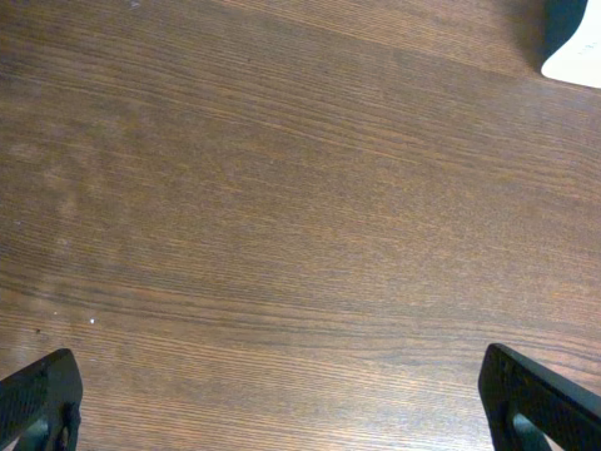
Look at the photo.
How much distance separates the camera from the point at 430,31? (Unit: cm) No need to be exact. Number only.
38
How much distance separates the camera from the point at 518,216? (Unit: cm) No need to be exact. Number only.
37
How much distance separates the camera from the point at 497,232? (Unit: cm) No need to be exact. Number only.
37
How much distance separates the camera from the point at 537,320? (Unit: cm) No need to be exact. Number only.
36
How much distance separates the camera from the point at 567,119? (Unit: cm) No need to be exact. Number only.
40
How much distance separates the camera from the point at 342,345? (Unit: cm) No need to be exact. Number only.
32
